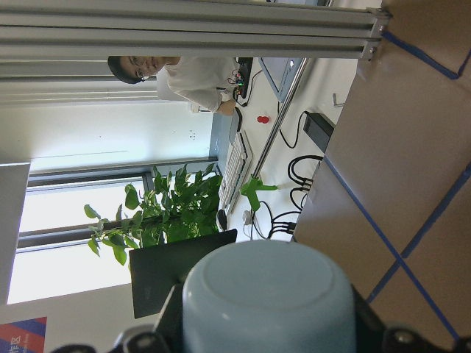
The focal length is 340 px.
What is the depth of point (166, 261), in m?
1.00
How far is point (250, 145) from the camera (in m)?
1.22
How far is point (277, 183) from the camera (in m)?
1.04
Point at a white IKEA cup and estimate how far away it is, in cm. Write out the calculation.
Location: (259, 297)
Edges: (183, 296), (352, 296)
Apparent size = 352 - 183 = 169 px
Real size ~ 5.5 cm
Depth = focal length * real size / apparent size = 340 * 5.5 / 169 = 11.1 cm
